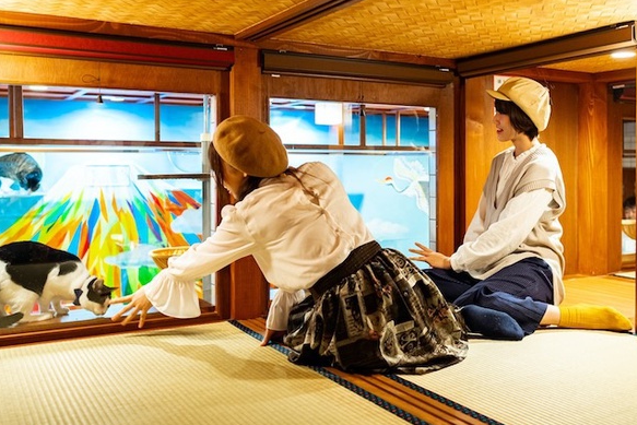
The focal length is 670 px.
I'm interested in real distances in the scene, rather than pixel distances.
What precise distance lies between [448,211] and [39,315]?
2.63 metres

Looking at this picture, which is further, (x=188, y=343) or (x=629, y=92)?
(x=629, y=92)

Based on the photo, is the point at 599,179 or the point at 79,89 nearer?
the point at 79,89

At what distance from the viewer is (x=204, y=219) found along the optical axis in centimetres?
404

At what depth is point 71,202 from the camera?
3659 millimetres

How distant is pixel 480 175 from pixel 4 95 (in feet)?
9.98

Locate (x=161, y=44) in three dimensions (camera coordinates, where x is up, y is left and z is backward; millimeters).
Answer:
(935, 864, -3778)

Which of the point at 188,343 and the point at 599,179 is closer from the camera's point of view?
the point at 188,343

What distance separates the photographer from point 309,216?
305 centimetres

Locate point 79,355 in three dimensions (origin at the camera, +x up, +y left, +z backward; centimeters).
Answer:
(-66, 111, -333)

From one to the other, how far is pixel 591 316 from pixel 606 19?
161cm

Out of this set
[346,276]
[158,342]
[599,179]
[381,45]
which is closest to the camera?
[346,276]

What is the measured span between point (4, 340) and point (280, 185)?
1620mm

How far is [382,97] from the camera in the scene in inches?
175

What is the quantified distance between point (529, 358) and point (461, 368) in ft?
1.19

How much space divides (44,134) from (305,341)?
5.68ft

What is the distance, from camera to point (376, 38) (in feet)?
13.2

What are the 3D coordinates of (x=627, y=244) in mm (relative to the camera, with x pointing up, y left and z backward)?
(-283, -2701, -5636)

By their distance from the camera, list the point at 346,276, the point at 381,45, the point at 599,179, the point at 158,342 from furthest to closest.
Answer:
the point at 599,179
the point at 381,45
the point at 158,342
the point at 346,276

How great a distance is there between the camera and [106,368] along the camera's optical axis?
3.08 m

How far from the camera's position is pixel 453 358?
2994 millimetres

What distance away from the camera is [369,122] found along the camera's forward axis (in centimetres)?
446

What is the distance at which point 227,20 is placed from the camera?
355cm
